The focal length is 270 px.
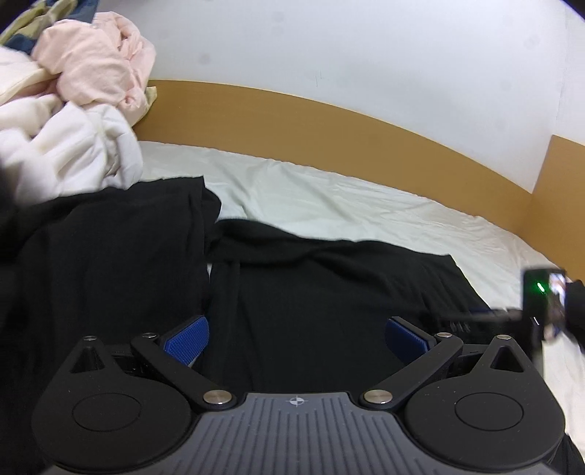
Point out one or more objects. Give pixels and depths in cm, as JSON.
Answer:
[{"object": "black garment", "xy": [322, 292], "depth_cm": 31.6}, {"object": "white wall", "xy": [366, 48], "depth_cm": 68.4}]

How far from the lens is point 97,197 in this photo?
0.190 meters

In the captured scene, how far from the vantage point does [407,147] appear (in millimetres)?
834

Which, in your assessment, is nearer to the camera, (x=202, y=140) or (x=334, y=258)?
(x=334, y=258)

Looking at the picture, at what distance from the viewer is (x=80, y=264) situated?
13.6 cm

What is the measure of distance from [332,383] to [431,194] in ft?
2.936

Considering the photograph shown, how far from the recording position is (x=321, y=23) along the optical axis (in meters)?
0.644

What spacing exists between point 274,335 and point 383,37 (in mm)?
930

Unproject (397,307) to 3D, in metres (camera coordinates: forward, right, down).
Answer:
(0.319, 0.126, 0.074)

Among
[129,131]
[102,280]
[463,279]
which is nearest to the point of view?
[102,280]

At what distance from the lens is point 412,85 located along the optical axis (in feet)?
2.430

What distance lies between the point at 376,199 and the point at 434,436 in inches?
30.70

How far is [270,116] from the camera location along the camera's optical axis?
2.579ft

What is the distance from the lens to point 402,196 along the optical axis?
33.71 inches

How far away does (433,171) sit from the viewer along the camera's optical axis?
0.869 metres

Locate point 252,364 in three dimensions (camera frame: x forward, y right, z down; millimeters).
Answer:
(214, -38, 100)

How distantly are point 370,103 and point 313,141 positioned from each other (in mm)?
231

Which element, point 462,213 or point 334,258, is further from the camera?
point 462,213
